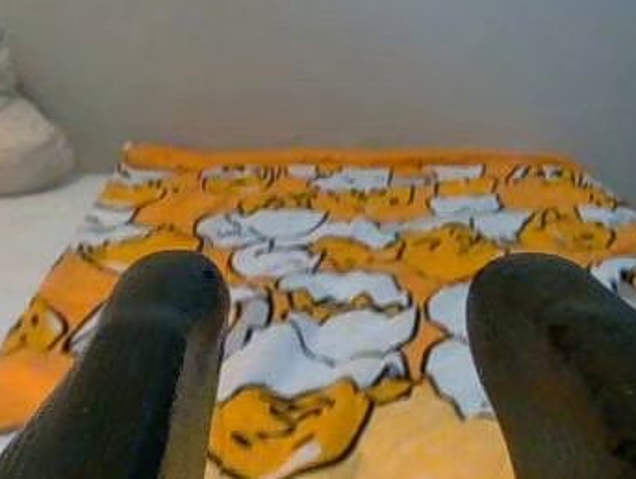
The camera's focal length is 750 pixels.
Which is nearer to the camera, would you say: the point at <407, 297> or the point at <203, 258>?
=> point at <203, 258>
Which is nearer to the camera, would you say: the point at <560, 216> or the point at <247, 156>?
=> point at <560, 216>
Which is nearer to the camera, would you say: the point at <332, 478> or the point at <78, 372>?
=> point at <78, 372>
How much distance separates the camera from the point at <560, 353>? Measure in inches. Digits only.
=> 3.1
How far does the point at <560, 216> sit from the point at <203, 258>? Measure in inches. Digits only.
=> 36.5
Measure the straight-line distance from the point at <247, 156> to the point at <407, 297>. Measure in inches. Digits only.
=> 22.5
